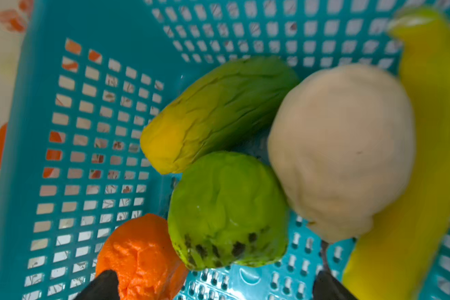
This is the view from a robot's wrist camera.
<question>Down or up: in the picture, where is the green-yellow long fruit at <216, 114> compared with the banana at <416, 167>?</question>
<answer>up</answer>
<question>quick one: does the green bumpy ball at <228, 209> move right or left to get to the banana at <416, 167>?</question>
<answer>right</answer>
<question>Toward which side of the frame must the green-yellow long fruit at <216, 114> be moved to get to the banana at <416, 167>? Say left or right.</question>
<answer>right</answer>
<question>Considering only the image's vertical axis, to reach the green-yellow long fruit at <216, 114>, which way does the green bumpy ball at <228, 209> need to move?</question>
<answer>up</answer>
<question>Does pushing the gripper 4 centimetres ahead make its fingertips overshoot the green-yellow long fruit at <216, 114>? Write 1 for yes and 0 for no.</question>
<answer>0</answer>
